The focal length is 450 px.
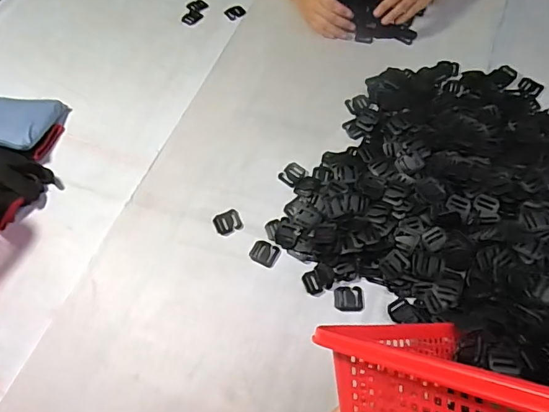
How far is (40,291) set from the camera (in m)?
0.60

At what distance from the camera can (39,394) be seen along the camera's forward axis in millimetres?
537

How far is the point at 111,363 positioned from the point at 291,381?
0.711 feet

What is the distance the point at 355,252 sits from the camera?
565 millimetres

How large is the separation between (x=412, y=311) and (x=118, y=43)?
68.3 cm

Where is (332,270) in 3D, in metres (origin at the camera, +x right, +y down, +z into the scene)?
(0.074, 0.082, 0.573)

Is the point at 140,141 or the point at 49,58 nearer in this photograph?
the point at 140,141

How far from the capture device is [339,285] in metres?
0.57

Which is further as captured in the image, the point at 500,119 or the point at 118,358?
the point at 500,119

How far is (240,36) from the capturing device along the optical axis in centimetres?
82.1

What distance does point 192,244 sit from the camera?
62.6 centimetres

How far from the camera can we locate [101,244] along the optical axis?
0.64m

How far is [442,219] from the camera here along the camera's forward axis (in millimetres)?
559

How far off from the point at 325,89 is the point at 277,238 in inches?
11.01

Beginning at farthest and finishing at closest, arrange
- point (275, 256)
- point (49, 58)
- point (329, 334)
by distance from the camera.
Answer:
point (49, 58) → point (275, 256) → point (329, 334)

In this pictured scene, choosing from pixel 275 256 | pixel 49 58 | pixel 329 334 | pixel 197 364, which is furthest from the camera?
pixel 49 58

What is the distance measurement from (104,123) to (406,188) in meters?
0.49

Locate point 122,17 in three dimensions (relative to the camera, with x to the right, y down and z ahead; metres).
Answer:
(-0.289, -0.360, 0.867)

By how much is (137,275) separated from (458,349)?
1.328ft

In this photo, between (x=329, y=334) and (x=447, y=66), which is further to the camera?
(x=447, y=66)

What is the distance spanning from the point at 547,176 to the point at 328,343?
0.42 meters

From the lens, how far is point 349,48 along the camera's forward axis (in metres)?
0.77

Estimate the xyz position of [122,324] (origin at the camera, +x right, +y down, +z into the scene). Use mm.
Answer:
(-190, 148, 574)
